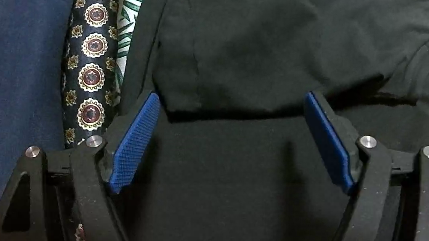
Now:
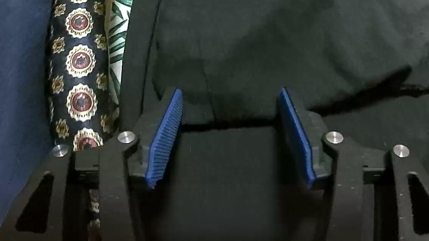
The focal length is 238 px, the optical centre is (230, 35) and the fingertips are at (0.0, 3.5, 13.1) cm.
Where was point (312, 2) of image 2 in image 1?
[296, 17]
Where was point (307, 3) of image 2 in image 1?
[291, 18]
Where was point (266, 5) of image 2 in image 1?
[255, 16]
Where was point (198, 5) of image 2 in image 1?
[196, 13]
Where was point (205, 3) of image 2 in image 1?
[202, 12]
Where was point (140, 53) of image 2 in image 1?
[144, 49]
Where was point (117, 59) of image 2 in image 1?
[122, 55]
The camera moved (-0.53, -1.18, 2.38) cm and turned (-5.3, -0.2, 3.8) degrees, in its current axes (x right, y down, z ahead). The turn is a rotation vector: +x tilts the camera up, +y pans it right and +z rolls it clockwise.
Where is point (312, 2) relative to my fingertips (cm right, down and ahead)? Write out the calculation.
In image 1: (296, 17)
Lens distortion: too large to triangulate
Depth by eye ≈ 14.3 cm
Right of the camera ≈ 5.2 cm
Down from the camera ≈ -2.1 cm
Offset = (right, down, depth) − fingertips = (5.2, -2.1, 14.3) − (0.0, 3.5, 13.1) = (5.2, -5.6, 1.2) cm
Would closing now pinch that exact spot? no
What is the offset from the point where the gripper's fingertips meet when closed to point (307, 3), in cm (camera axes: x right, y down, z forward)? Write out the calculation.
In image 1: (291, 18)
Lens distortion: too large to triangulate
Depth by eye ≈ 14.2 cm
Right of the camera ≈ 4.8 cm
Down from the camera ≈ -2.0 cm
Offset = (right, down, depth) − fingertips = (4.8, -2.0, 14.2) − (0.0, 3.5, 13.1) = (4.8, -5.5, 1.1) cm
Would closing now pinch that exact spot? no
